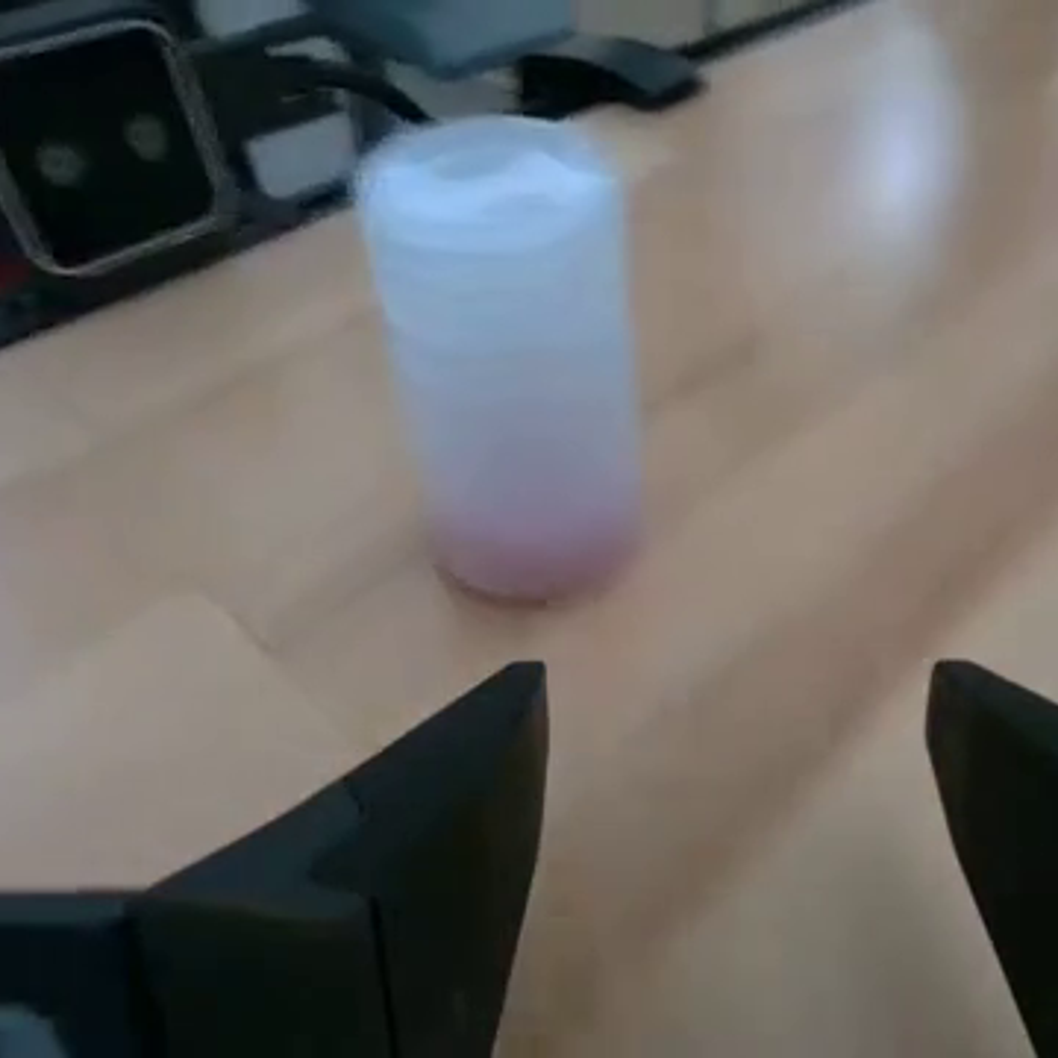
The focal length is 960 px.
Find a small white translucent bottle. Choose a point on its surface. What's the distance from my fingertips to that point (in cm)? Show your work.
Where the fingertips would meet: pixel (739, 697), depth ≈ 10.9 cm
Small white translucent bottle: pixel (495, 201), depth ≈ 11.0 cm
Ahead = object depth - fingertip depth = 11.0 - 10.9 = 0.1 cm
Right of the fingertips ≈ -2.8 cm
Down from the fingertips ≈ -5.7 cm
Distance = √(ahead² + right² + down²) = √(0.1² + (-2.8)² + (-5.7)²) = 6.4 cm
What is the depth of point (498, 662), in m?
0.140
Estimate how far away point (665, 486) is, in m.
0.167
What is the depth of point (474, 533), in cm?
13.8
